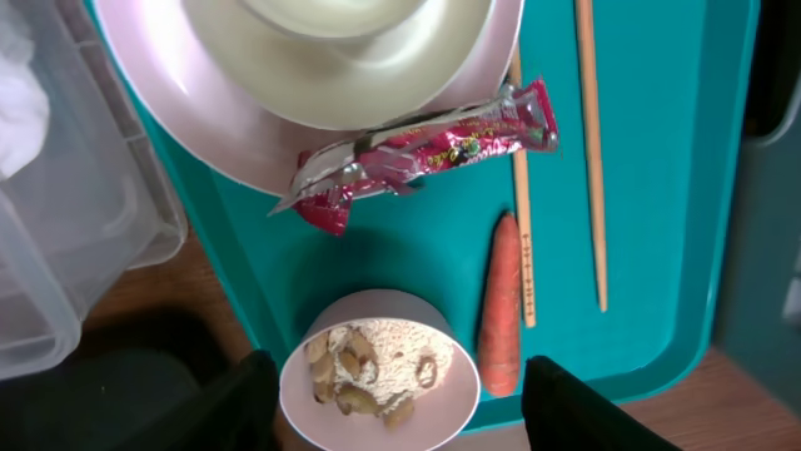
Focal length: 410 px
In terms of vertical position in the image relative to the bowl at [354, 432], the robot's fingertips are further up.
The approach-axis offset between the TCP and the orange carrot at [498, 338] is 129 millimeters.
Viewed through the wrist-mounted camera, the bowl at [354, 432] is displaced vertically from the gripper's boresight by 173 millimeters down.
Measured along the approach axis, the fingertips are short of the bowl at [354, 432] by 113 millimeters.
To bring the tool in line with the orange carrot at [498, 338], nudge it right.
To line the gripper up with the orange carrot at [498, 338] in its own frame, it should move 62 millimeters to the right and 105 millimeters down.
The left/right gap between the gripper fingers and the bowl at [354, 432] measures 31 millimeters to the left.
